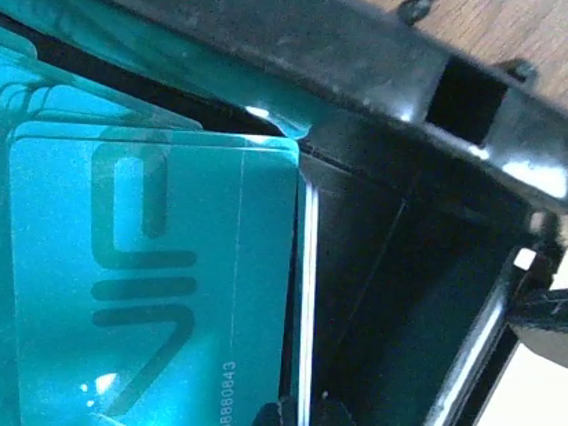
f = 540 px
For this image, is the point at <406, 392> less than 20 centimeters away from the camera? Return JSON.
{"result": true}
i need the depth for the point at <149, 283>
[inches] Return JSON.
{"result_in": 4.2}
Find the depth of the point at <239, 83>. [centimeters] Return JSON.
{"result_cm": 6.3}
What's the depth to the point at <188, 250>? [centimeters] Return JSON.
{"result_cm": 10.8}
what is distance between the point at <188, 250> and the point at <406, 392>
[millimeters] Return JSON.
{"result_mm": 52}
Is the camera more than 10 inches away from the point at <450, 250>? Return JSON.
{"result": false}
